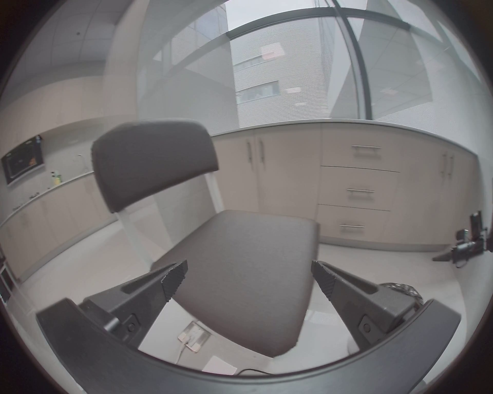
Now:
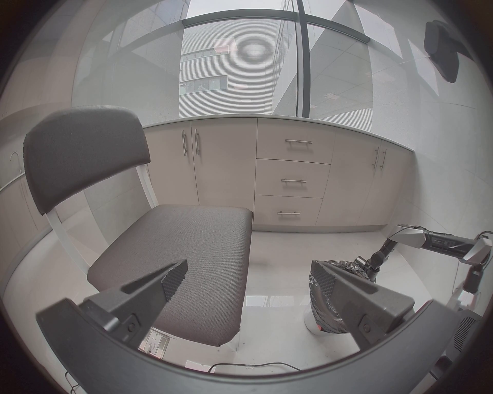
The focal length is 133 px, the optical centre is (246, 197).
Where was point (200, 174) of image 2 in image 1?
[263, 180]
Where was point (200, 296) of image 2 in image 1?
[265, 307]
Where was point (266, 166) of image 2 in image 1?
[331, 174]
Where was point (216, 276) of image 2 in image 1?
[283, 288]
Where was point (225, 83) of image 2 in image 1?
[277, 89]
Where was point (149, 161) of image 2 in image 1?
[217, 169]
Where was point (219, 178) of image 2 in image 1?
[282, 186]
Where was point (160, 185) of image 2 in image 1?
[224, 190]
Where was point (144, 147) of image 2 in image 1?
[213, 156]
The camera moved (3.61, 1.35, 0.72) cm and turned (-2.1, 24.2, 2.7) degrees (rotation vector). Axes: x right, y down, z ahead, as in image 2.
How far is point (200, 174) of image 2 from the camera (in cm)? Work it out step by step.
Same point in image 1: (263, 180)
Lens distortion: small
With the camera's turn undone = (263, 180) rotated by (2.1, -24.2, -2.7) degrees = (204, 175)
Shift in x = 204 - 200 = 4 px, too small to triangulate
Estimated depth ≈ 77.8 cm
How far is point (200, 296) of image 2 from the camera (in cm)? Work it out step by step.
Same point in image 1: (265, 307)
Lens distortion: too large to triangulate
Estimated depth ≈ 17.8 cm
